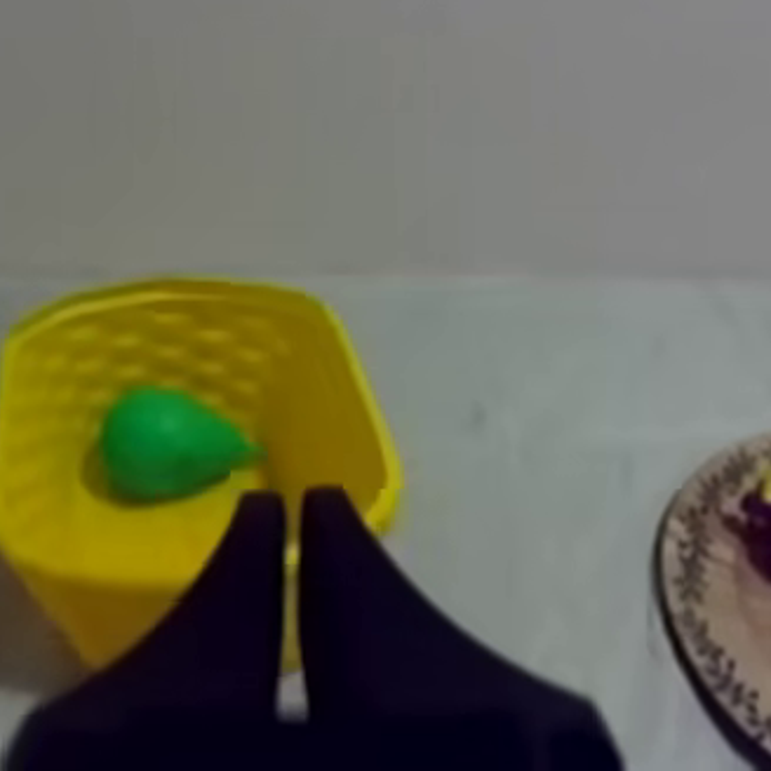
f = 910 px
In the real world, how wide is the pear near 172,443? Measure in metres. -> Approximately 0.076m
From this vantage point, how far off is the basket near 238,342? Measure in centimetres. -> Approximately 57.3cm
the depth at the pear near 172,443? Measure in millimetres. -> Approximately 534mm
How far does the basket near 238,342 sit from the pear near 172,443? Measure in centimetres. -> Approximately 8.0cm
